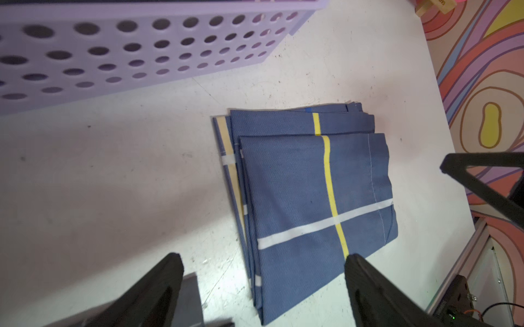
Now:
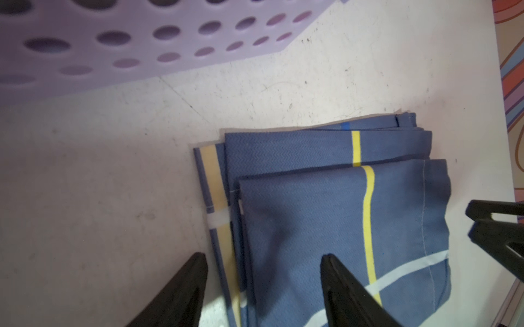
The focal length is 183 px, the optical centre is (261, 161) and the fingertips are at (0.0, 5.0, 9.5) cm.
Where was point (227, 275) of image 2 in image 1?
[235, 195]
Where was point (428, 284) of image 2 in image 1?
[379, 222]
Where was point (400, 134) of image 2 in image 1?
[349, 116]
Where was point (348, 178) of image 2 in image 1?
[311, 141]
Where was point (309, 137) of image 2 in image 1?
[283, 114]
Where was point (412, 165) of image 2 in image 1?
[359, 137]
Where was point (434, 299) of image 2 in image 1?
[384, 232]
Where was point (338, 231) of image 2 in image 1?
[306, 177]
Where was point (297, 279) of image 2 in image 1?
[280, 203]
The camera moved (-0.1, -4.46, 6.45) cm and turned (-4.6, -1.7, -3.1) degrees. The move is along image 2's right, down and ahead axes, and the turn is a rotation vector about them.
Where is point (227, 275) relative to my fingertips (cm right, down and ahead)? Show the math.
Match in image 1: (235, 195)
Lens distortion: small
With the camera's turn undone = (235, 195) rotated by (4.6, 1.7, 3.1) degrees = (239, 179)
Parallax in y = 179 - 275 = -96 px
Pixels from centre = 179 - 161 = 18 px
Depth = (focal length * move down - pixels from centre * move ahead) / parallax = (183 * (-4.46) - 18 * 6.45) / (-96) = (-816.18 - 116.1) / (-96) = -932.28 / (-96) = 9.7 cm
Right of the camera ≈ -1.8 cm
Down from the camera ≈ 5.7 cm
From the fingertips = (right, down, depth) - fingertips = (-1.8, 5.7, 9.7) - (0.0, 5.0, 9.5) = (-1.8, 0.7, 0.2) cm
Between the fingers? yes
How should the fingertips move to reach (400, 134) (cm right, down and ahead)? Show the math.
Match in image 1: (349, 116)
Lens distortion: small
With the camera's turn undone = (349, 116) rotated by (4.6, 1.7, 3.1) degrees = (361, 104)
Parallax in x = 361 - 400 = -39 px
Pixels from centre = 361 - 261 = 100 px
Depth = (focal length * move right - pixels from centre * move ahead) / parallax = (183 * (-0.1) - 100 * 6.45) / (-39) = (-18.3 - 645) / (-39) = -663.3 / (-39) = 17.0 cm
Right of the camera ≈ 12.9 cm
Down from the camera ≈ -2.3 cm
From the fingertips = (right, down, depth) - fingertips = (12.9, -2.3, 17.0) - (0.0, 5.0, 9.5) = (12.9, -7.3, 7.5) cm
Between the fingers? no
